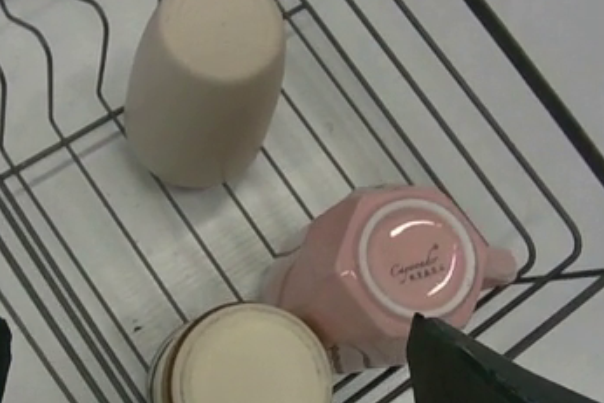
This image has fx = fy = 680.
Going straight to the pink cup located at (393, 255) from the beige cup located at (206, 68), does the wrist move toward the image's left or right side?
right
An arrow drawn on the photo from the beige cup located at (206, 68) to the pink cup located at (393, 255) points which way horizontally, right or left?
right
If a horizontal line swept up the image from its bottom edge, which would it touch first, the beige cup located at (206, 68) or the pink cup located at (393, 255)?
the pink cup
